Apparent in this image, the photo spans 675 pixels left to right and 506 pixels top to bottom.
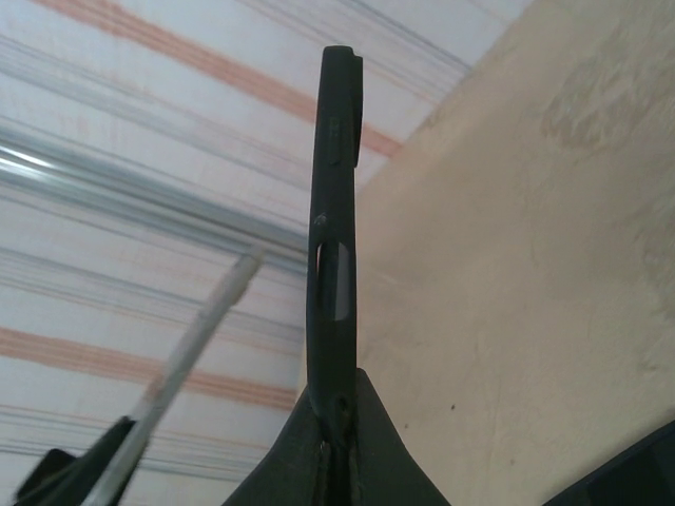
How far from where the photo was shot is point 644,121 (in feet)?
0.758

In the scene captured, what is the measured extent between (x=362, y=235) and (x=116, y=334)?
37.3cm

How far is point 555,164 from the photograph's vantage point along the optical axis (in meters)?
0.282

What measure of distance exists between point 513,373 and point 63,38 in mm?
550

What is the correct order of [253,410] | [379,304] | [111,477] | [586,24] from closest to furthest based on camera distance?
[111,477] < [586,24] < [379,304] < [253,410]

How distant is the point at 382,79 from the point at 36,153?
0.519 m

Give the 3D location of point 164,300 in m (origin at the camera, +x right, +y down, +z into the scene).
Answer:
(-0.260, 0.077, 0.630)

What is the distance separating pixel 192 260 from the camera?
67.5 centimetres

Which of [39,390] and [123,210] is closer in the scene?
[39,390]

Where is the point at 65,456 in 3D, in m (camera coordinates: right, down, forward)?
(-0.171, 0.131, 0.262)

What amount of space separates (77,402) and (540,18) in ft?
2.185

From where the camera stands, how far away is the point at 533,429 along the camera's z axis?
0.768 feet

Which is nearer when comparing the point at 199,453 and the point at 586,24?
the point at 586,24

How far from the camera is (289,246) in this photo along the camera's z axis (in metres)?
0.740

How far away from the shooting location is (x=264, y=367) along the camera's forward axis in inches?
25.84

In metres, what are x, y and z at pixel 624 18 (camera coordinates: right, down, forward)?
(0.188, -0.150, 0.267)

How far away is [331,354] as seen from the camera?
0.079m

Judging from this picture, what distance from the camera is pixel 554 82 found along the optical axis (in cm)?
30.8

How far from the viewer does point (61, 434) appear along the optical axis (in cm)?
51.1

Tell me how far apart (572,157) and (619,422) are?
0.162 metres

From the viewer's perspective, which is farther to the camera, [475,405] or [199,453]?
[199,453]

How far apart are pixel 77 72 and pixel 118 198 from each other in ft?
0.692

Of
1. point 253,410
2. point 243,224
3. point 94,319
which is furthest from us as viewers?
point 243,224
